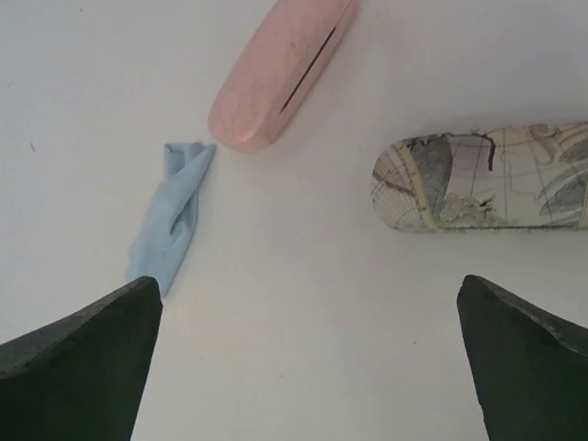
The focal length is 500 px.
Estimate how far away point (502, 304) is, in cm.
11.8
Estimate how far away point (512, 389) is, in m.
0.111
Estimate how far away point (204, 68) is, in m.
0.439
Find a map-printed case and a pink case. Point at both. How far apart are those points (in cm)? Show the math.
Map-printed case: at (518, 175), depth ≈ 27.0 cm
Pink case: at (285, 58), depth ≈ 36.2 cm
Offset across the image ≈ 16.4 cm
Depth offset = 36.2 - 27.0 = 9.2 cm
Distance = √(offset across the image² + depth offset²) = √(16.4² + 9.2²) = 18.8 cm
